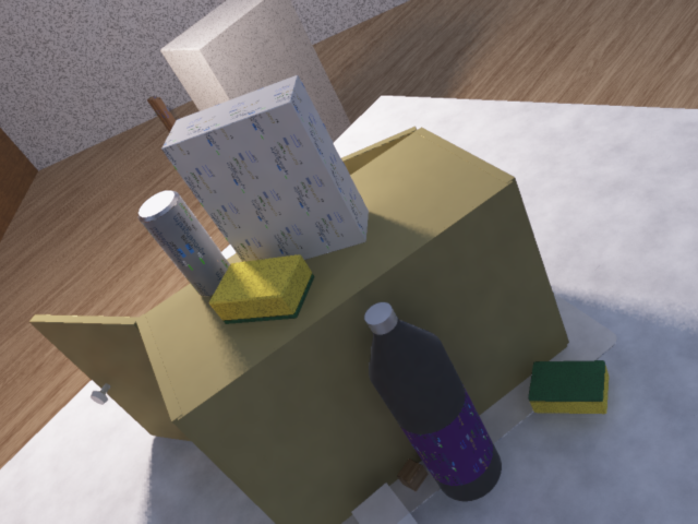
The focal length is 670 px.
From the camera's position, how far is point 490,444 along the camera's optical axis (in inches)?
32.20

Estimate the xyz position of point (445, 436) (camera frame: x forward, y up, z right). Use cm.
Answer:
(74.9, -19.6, 10.9)

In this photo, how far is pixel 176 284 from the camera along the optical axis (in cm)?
281.0

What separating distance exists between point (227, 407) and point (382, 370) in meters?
0.172

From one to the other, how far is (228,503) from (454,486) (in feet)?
1.202

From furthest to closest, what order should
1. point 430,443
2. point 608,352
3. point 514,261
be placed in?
point 608,352 → point 514,261 → point 430,443

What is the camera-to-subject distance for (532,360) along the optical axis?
3.014 ft

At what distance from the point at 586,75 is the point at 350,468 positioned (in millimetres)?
2290

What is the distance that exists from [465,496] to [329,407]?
0.685ft

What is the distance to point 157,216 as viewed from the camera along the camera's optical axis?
76.7 cm

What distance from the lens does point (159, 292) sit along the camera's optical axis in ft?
9.252

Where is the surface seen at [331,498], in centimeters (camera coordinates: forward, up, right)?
(86.1, -30.2, -2.3)

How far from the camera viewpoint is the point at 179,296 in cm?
87.9

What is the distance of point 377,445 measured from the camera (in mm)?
857

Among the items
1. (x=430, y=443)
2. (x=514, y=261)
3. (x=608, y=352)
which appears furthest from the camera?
(x=608, y=352)

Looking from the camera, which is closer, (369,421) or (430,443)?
(430,443)

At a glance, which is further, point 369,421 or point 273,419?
point 369,421

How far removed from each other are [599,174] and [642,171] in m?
0.075

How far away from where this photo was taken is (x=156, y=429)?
1.140m

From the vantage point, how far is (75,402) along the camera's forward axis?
1.346 metres

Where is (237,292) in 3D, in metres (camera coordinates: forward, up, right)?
(0.763, -0.034, -0.125)

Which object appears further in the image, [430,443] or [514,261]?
[514,261]

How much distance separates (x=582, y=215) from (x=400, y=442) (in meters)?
0.521
